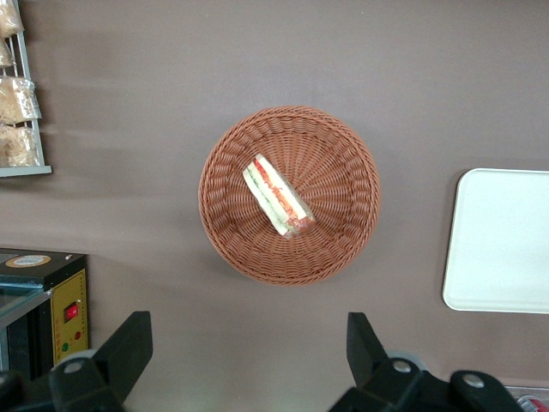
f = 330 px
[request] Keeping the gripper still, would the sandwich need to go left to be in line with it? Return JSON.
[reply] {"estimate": true}
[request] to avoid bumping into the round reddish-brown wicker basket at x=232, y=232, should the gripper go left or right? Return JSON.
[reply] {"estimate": "right"}
